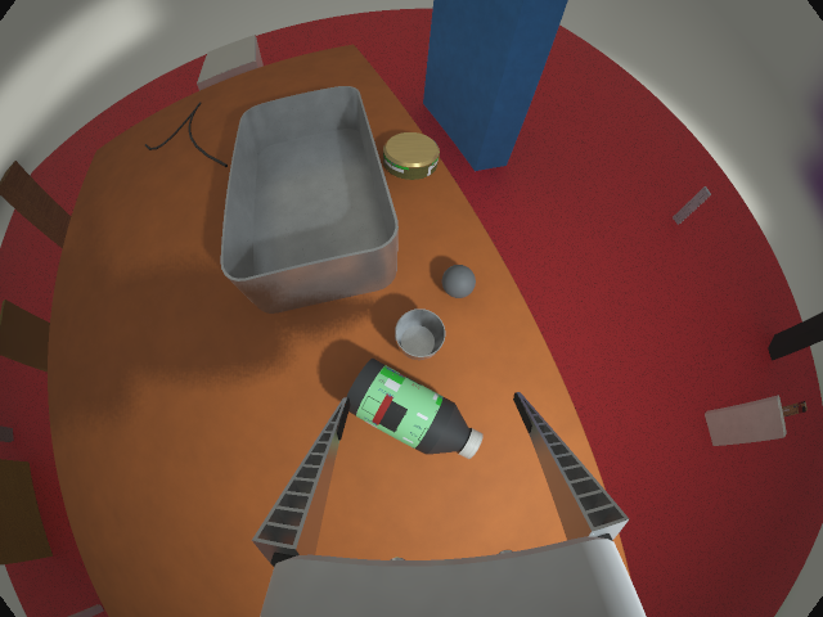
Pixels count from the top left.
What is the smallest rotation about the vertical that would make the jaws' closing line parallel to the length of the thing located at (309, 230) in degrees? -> About 77°
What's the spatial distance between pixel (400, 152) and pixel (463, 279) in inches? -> About 9 in
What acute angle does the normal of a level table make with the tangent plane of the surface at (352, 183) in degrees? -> About 90°
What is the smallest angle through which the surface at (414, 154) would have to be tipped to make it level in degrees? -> About 0°
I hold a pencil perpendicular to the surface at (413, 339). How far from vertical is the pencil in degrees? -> About 0°
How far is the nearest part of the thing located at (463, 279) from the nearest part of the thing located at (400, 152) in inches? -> About 6 in
